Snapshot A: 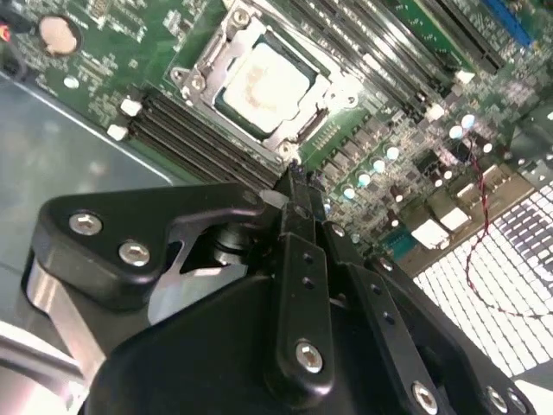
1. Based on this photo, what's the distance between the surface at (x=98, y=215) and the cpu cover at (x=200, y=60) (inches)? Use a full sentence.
A string stretched from the surface at (x=98, y=215) to the cpu cover at (x=200, y=60) would measure 6.1 inches.
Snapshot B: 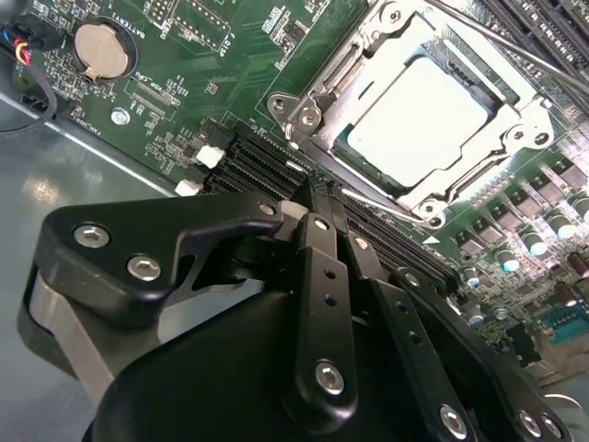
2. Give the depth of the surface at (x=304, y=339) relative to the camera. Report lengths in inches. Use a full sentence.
In this image, the depth of the surface at (x=304, y=339) is roughly 2.7 inches.
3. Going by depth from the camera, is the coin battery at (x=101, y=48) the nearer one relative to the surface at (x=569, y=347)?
Yes.
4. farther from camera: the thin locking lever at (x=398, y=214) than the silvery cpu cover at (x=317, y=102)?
Yes.
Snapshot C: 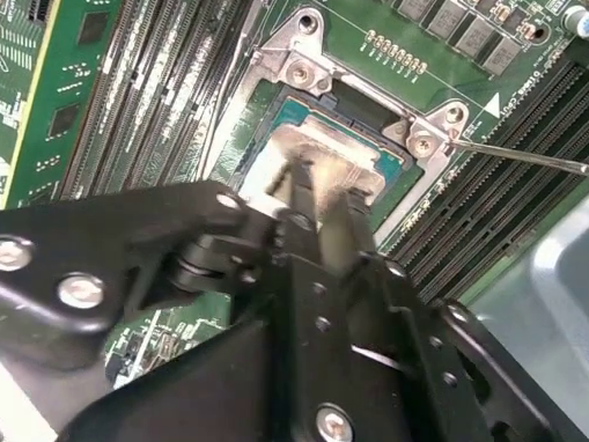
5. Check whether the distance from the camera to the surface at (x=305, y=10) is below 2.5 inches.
No.
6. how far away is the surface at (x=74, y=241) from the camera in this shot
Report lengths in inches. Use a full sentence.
The surface at (x=74, y=241) is at a depth of 2.9 inches.
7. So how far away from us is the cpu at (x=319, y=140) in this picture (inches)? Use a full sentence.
From the lens, the cpu at (x=319, y=140) is about 5.9 inches away.
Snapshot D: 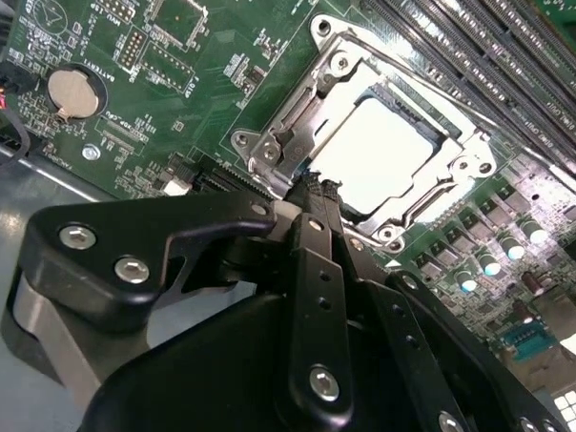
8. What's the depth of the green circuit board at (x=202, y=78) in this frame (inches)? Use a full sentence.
In this image, the depth of the green circuit board at (x=202, y=78) is roughly 6.0 inches.
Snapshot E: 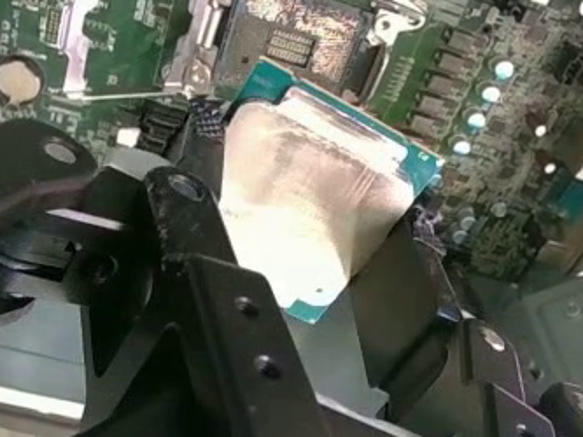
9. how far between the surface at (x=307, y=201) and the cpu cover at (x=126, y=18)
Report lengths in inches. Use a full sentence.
The distance separating the surface at (x=307, y=201) and the cpu cover at (x=126, y=18) is roughly 7.5 inches.
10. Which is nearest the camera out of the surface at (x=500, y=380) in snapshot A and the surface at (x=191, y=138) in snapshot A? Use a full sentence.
Looking at the surface at (x=500, y=380) in snapshot A and the surface at (x=191, y=138) in snapshot A, what sits nearer the lens is the surface at (x=500, y=380) in snapshot A.
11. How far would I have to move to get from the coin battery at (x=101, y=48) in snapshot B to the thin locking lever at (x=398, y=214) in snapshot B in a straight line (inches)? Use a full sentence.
As the crow flies, the coin battery at (x=101, y=48) in snapshot B to the thin locking lever at (x=398, y=214) in snapshot B is 5.6 inches.
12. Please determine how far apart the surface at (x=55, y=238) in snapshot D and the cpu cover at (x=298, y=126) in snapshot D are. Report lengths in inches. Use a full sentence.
The surface at (x=55, y=238) in snapshot D and the cpu cover at (x=298, y=126) in snapshot D are 4.2 inches apart.
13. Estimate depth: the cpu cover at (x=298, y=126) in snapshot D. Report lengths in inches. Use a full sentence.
The camera is separated from the cpu cover at (x=298, y=126) in snapshot D by 6.1 inches.
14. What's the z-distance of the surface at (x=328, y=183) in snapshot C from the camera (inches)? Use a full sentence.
The camera is separated from the surface at (x=328, y=183) in snapshot C by 6.2 inches.
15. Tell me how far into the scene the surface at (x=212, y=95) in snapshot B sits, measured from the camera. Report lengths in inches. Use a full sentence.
The surface at (x=212, y=95) in snapshot B appears at a camera distance of 5.9 inches.
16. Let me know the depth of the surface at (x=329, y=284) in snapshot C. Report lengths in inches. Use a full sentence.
Along the camera's viewing axis, the surface at (x=329, y=284) in snapshot C is 3.7 inches out.
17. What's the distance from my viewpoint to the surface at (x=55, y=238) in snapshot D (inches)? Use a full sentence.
The depth of the surface at (x=55, y=238) in snapshot D is 2.6 inches.
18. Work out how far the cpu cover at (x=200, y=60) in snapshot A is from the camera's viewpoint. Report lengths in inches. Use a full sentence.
In camera coordinates, the cpu cover at (x=200, y=60) in snapshot A has a depth of 8.0 inches.
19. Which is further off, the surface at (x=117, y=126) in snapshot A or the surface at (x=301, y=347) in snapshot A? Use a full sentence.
Between the surface at (x=301, y=347) in snapshot A and the surface at (x=117, y=126) in snapshot A, the one that lies farther from the camera is the surface at (x=117, y=126) in snapshot A.
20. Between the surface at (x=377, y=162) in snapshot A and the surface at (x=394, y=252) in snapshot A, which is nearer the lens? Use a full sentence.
Out of the surface at (x=394, y=252) in snapshot A and the surface at (x=377, y=162) in snapshot A, closest to the camera is the surface at (x=377, y=162) in snapshot A.
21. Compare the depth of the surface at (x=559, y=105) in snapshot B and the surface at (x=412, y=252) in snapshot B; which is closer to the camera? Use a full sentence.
Comparing how far the surface at (x=559, y=105) in snapshot B and the surface at (x=412, y=252) in snapshot B are from the camera, the nearer is the surface at (x=559, y=105) in snapshot B.
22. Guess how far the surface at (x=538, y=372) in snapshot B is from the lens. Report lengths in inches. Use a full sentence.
The surface at (x=538, y=372) in snapshot B sits 8.0 inches from the camera.
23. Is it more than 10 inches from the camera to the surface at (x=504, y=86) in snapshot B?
No.
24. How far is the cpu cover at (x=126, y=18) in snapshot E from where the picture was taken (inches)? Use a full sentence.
The depth of the cpu cover at (x=126, y=18) in snapshot E is 11.8 inches.
